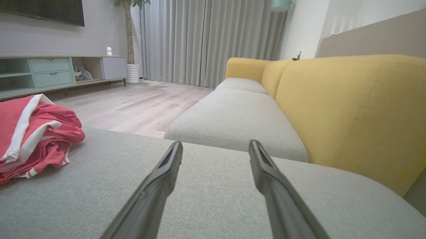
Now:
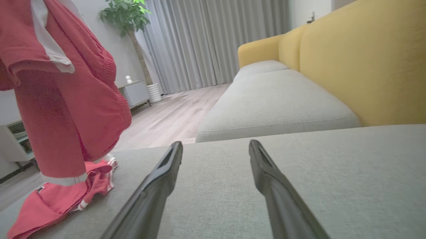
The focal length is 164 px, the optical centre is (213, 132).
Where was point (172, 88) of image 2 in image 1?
[154, 74]
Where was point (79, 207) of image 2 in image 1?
[26, 175]
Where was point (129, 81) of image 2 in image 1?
[109, 53]
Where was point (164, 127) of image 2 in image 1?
[134, 112]
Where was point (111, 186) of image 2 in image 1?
[66, 160]
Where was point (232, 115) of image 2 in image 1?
[206, 122]
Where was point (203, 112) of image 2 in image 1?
[179, 109]
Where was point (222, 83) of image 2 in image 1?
[205, 86]
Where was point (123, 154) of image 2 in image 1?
[85, 130]
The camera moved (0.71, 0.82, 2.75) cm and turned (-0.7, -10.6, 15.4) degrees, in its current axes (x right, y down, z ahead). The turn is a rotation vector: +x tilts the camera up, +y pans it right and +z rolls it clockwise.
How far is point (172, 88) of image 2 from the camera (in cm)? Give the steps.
Match in image 1: (154, 74)
Lens distortion: small
Without the rotation = (154, 74) rotated by (0.7, 10.6, -15.4) degrees = (173, 88)
Shift in x = 173 - 172 = 1 px, too small to triangulate
Estimated depth: about 394.4 cm
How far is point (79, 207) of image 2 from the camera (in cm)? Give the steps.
Match in image 1: (26, 175)
Lens distortion: too large to triangulate
Estimated depth: about 27.7 cm
